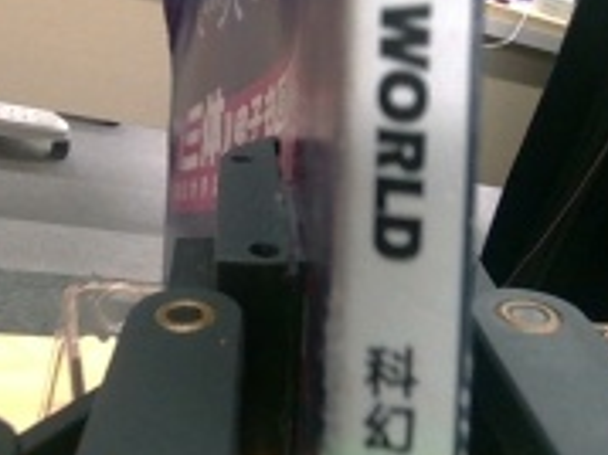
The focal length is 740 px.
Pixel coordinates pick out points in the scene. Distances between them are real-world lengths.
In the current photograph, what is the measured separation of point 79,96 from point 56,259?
366mm

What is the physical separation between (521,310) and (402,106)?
3.5 centimetres

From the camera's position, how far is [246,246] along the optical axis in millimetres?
86

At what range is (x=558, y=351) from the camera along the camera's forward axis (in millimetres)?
73

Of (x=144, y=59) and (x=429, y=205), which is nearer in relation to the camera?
(x=429, y=205)

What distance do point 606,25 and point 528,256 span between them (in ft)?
1.550

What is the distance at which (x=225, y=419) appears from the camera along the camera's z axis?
0.062 metres

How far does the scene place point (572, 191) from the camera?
1467 millimetres

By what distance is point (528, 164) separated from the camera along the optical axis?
5.052 ft

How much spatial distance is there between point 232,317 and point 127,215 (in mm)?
1777

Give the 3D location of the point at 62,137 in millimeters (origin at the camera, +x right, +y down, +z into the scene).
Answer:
(-648, -241, 1918)

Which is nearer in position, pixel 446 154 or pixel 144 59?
pixel 446 154

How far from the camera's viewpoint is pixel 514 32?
1.623 meters

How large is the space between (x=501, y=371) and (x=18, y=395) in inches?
13.21

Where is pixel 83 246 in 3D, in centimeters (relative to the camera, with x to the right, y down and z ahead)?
(-49.3, 4.1, 161.4)

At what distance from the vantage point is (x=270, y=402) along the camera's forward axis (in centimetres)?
8.4

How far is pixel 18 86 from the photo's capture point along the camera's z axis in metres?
1.349

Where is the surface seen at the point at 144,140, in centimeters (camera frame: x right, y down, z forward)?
(-49.2, -26.7, 221.8)

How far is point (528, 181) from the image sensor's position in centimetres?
153.7

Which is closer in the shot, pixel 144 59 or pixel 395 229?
pixel 395 229
